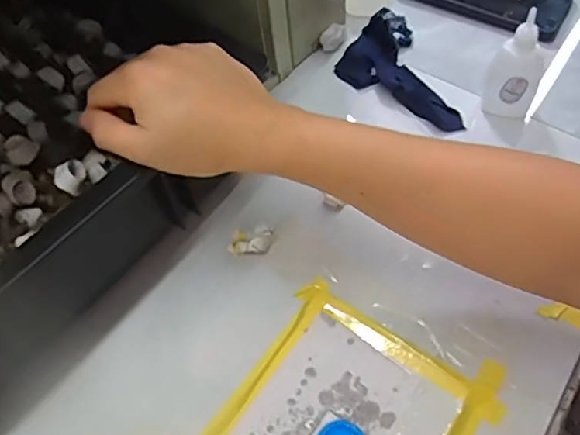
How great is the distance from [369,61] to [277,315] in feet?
0.79

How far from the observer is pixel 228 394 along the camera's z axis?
356 mm

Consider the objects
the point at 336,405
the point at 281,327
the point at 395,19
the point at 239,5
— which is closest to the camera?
the point at 336,405

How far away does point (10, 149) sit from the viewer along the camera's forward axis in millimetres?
402

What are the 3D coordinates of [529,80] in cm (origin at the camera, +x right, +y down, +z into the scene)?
(19.2, -11.0, 42.4)

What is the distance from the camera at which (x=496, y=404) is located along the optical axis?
1.098 feet

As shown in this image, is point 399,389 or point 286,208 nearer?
point 399,389

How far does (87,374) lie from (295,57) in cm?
30.8

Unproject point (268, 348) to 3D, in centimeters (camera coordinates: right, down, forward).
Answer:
(-1.3, 8.6, 36.9)

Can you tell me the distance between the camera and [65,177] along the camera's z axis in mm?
362

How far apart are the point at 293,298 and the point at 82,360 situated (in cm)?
14.8

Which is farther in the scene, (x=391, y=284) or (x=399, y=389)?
(x=391, y=284)

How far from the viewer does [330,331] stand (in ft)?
1.21

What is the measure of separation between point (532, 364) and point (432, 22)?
13.13 inches

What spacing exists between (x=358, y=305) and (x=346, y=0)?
0.31m

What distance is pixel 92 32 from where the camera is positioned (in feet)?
1.51

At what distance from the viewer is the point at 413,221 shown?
310 millimetres

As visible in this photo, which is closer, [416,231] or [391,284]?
[416,231]

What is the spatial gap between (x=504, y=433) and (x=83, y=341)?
283mm

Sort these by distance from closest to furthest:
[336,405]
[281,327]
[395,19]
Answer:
1. [336,405]
2. [281,327]
3. [395,19]

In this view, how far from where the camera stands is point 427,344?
1.177 ft

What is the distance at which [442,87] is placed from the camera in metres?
0.47

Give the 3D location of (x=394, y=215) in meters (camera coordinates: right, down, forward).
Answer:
(0.060, -0.001, 0.312)
